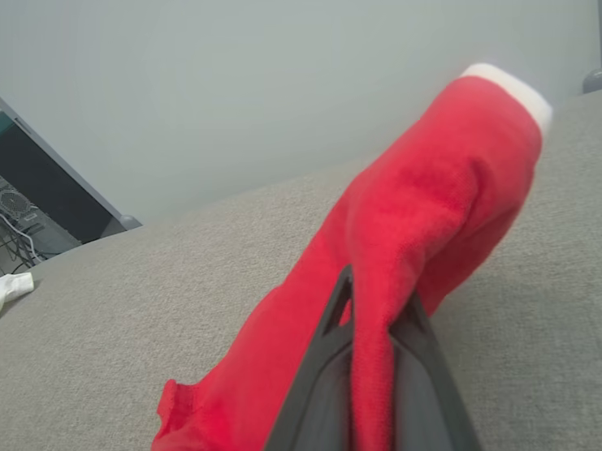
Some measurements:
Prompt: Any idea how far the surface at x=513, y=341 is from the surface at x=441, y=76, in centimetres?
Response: I'd say 48.7 cm.

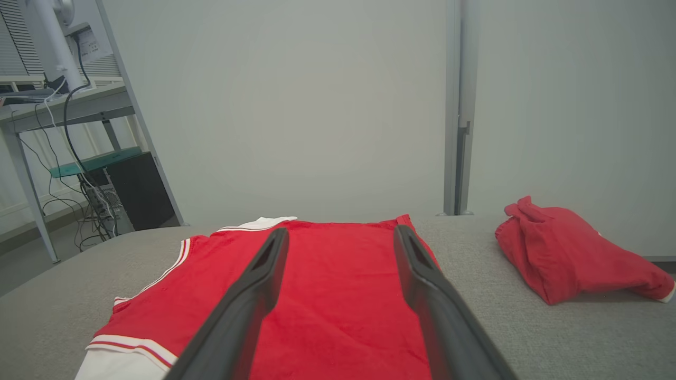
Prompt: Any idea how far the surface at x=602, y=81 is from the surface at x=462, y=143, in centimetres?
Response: I'd say 32.2 cm.

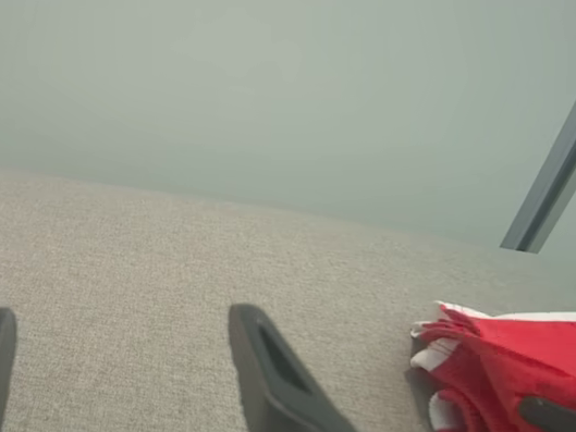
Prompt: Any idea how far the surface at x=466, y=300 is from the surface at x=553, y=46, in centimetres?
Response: I'd say 52.1 cm.

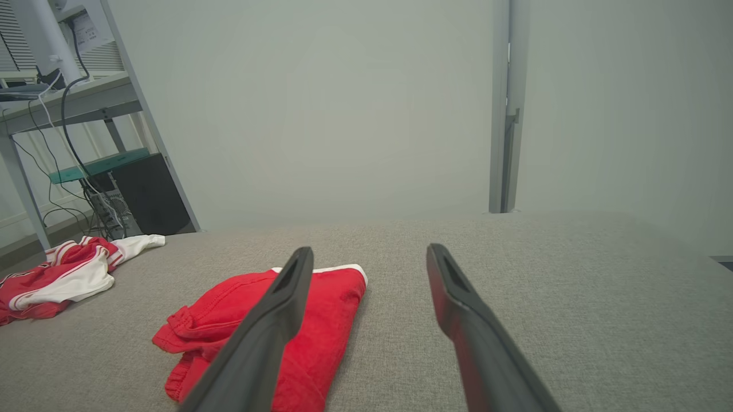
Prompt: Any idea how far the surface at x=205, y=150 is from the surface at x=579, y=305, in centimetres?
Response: I'd say 94.7 cm.

